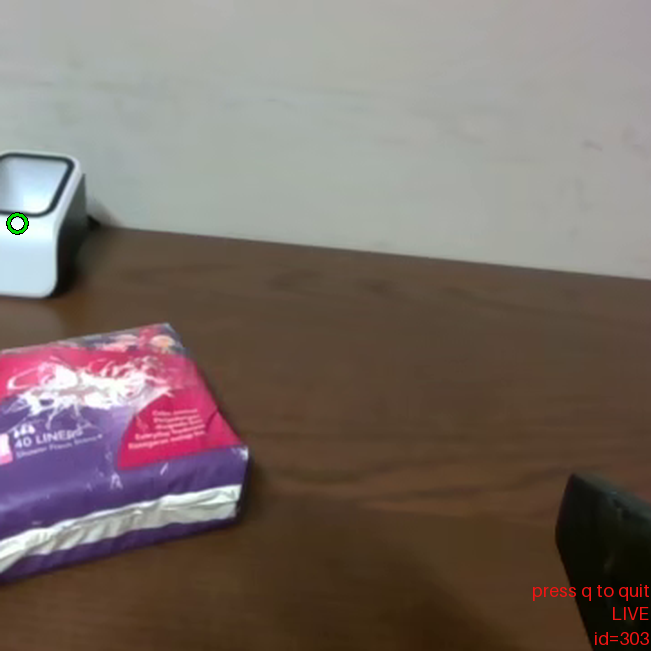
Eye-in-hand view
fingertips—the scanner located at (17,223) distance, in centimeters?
41.9 centimeters
